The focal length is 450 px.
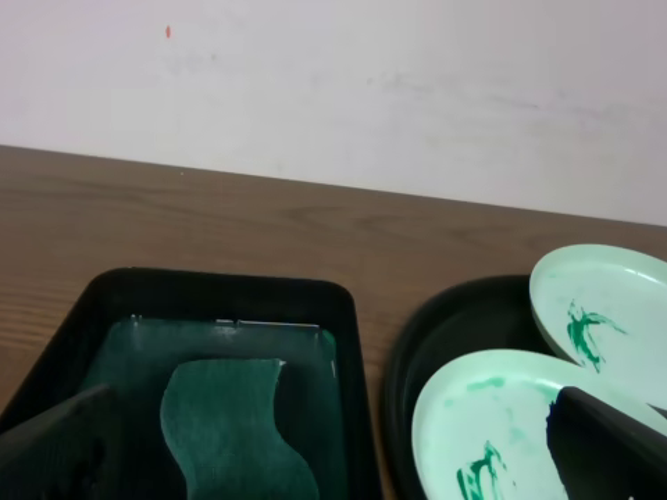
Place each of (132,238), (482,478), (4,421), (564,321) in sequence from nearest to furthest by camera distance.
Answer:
(4,421)
(482,478)
(564,321)
(132,238)

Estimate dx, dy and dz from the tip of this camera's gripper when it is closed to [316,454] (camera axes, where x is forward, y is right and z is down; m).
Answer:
(0.174, -0.010, 0.089)

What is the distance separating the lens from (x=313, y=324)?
14.43 inches

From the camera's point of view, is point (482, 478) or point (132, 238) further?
point (132, 238)

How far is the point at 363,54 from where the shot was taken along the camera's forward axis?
0.52 metres

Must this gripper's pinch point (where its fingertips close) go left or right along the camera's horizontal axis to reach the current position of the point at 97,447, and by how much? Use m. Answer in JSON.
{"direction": "left", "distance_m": 0.045}

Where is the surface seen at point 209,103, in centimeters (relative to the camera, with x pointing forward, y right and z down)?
(55.9, -15.4, -18.2)

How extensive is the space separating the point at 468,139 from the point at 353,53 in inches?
7.12

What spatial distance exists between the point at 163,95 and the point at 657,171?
64.7 cm

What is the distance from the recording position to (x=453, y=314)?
390 mm

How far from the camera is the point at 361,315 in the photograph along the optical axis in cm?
38.9

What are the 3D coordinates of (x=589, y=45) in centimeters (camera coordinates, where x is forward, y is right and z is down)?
(51.1, 29.5, -23.6)

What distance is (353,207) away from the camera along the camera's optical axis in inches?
22.33

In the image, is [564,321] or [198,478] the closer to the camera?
[198,478]

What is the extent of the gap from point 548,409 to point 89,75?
0.60 m

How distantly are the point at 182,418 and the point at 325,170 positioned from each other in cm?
41.0

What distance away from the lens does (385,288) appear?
1.402ft

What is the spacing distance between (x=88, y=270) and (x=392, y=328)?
27.1 centimetres

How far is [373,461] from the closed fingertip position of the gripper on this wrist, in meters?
0.17

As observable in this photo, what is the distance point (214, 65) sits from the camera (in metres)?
0.54

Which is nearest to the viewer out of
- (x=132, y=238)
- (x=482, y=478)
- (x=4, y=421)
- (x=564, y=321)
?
(x=4, y=421)

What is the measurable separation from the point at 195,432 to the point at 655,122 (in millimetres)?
626

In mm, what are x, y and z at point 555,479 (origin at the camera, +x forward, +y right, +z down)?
(270, 135, 140)

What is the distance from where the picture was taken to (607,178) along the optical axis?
1.957 feet

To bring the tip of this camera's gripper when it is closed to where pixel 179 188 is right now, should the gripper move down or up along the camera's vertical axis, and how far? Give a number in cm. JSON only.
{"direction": "up", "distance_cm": 11.0}

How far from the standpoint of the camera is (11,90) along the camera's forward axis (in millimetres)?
561
